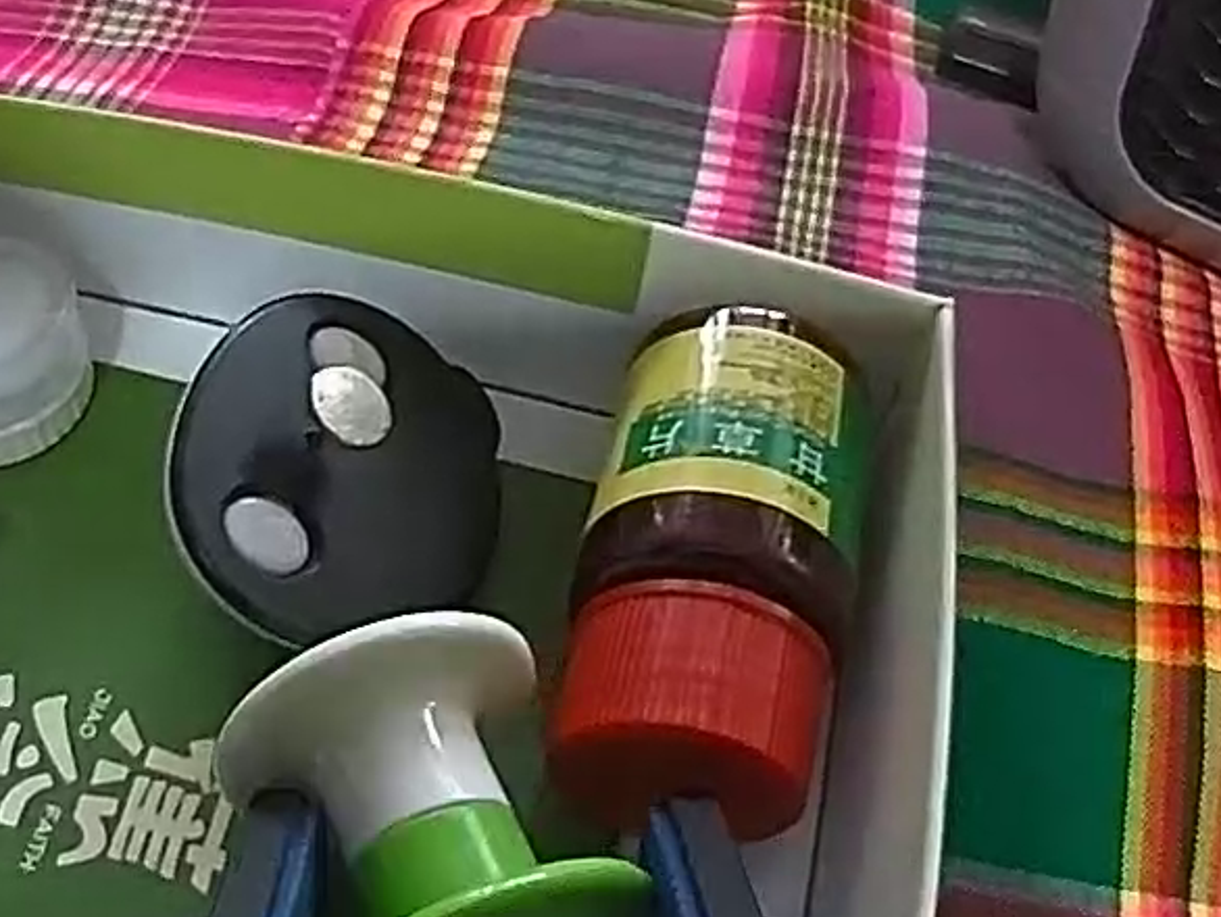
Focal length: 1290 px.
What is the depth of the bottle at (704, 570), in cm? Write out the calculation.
Actual span: about 2.9 cm
Endpoints: (579, 547), (851, 598)
Apparent span = sqrt((851 - 579)^2 + (598 - 547)^2) = 277 px
Distance from the camera = focal length * actual span / apparent span = 1290 * 2.9 / 277 = 13.5 cm
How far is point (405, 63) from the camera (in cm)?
22.4
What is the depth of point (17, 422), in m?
0.159
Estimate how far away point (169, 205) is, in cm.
16.3
